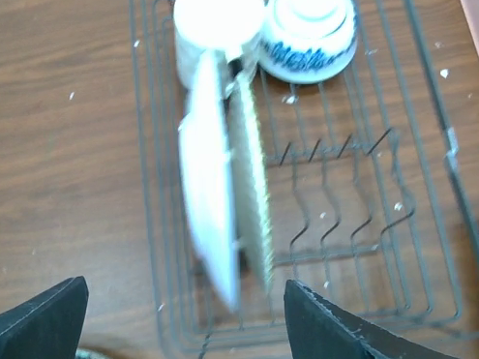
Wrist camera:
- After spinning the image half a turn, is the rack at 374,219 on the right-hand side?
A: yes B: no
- B
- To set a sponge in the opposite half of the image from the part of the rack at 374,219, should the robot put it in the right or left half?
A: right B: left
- B
